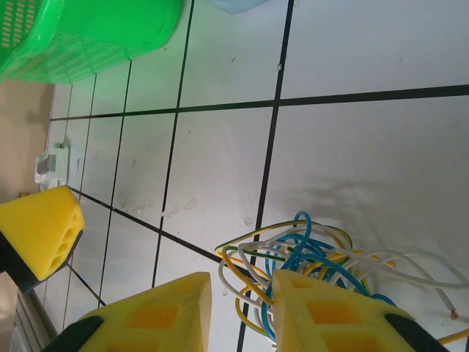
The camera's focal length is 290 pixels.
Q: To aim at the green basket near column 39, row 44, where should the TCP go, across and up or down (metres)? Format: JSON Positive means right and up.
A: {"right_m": -0.128, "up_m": 0.068}
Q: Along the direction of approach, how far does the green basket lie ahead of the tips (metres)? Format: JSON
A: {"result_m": 0.136}
